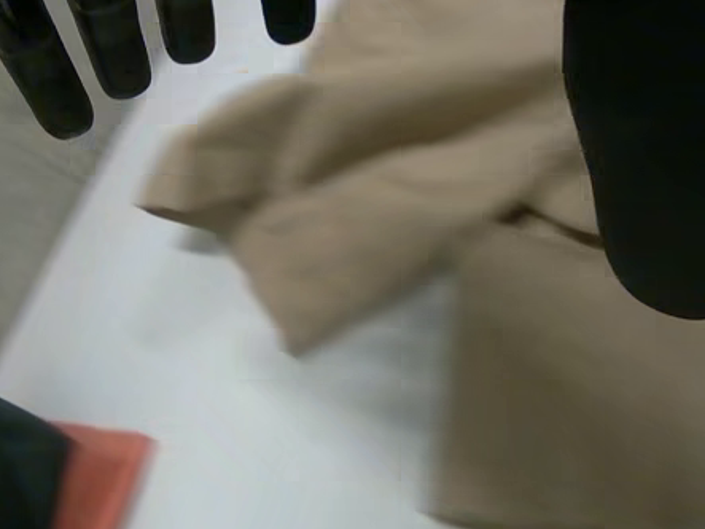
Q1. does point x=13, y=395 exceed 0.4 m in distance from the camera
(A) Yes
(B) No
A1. A

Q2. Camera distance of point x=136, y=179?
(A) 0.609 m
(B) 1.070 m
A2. A

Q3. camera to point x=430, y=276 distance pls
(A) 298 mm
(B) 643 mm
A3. A

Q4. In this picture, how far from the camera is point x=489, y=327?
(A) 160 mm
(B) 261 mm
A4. B

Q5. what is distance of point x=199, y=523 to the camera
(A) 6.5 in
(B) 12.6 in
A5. B

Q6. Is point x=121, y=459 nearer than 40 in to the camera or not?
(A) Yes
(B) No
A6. A

